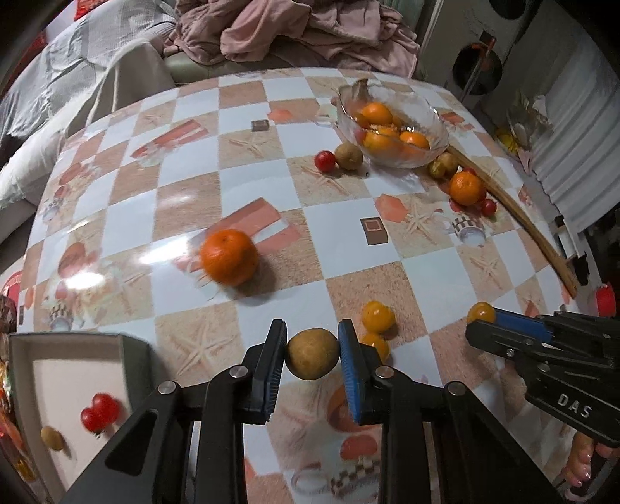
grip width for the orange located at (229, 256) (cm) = 4
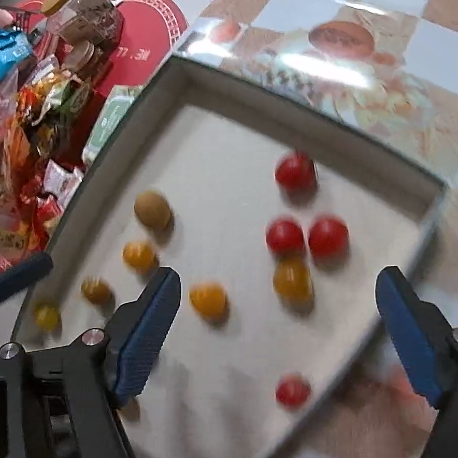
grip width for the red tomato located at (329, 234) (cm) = 2
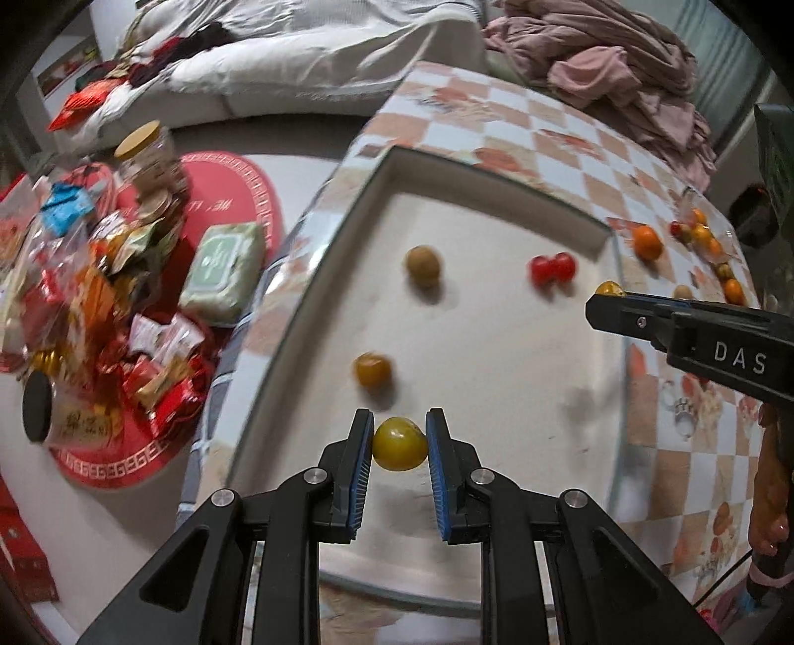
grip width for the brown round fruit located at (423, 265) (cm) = 2
